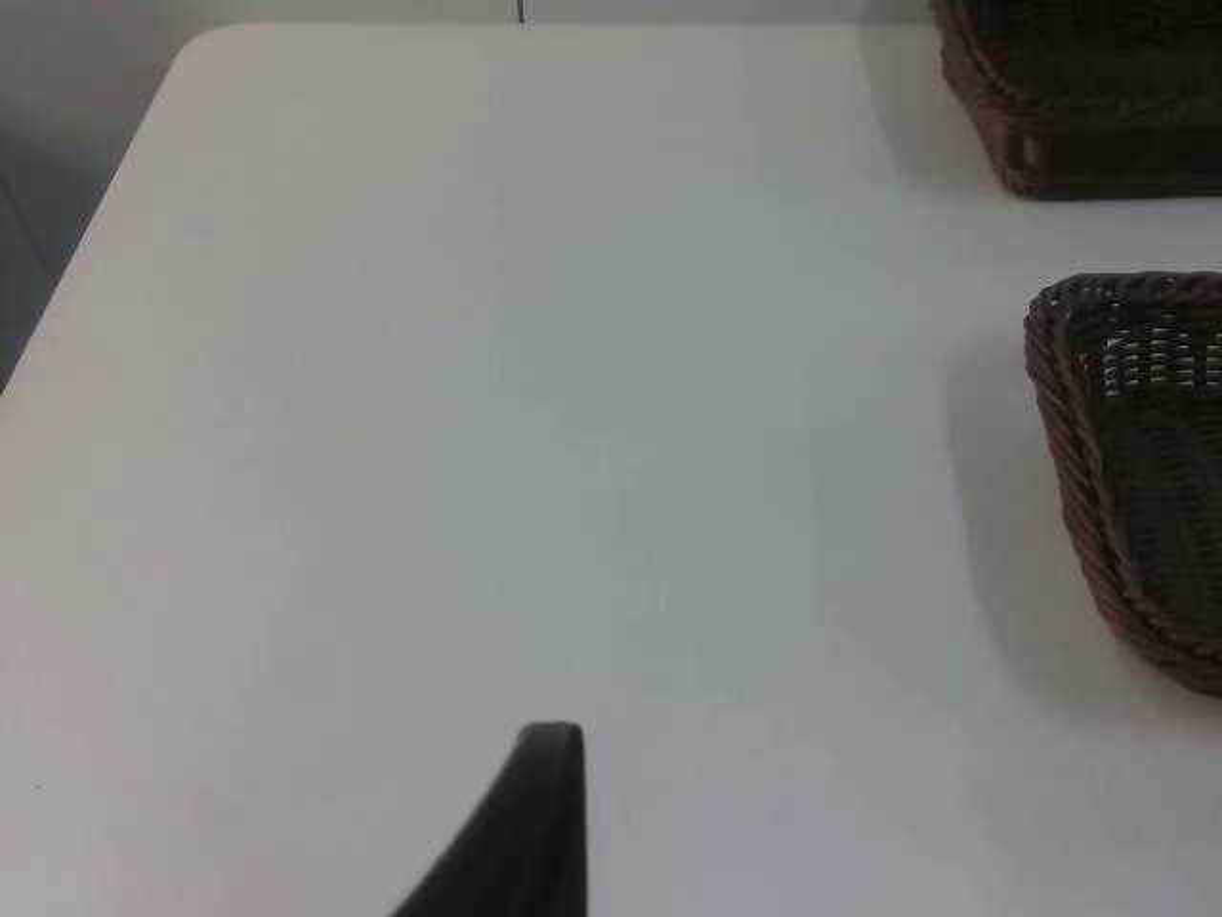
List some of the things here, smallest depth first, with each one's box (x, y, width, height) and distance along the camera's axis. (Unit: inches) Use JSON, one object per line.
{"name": "brown wicker basket", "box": [1025, 273, 197, 422], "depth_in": 19.9}
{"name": "brown wicker basket", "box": [934, 0, 288, 199], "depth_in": 21.9}

